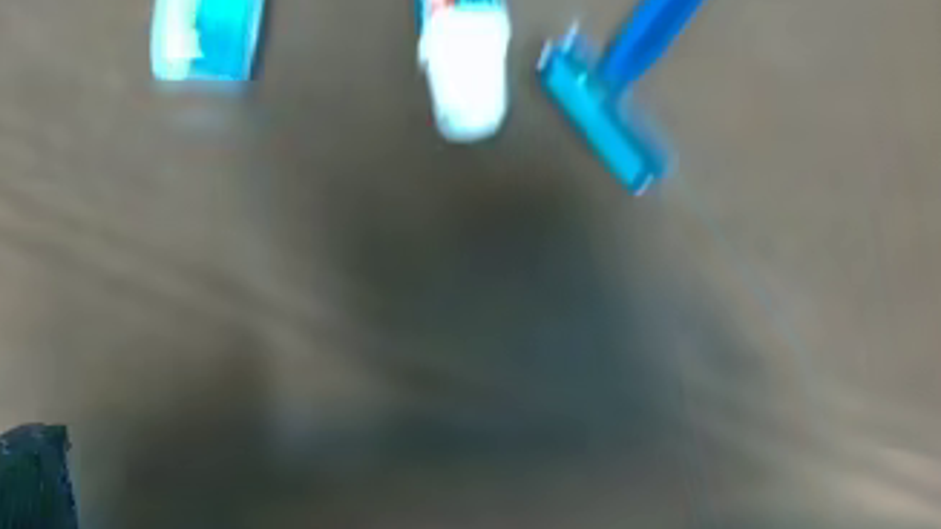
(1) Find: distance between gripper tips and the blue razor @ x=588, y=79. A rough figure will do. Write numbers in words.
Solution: fifteen centimetres
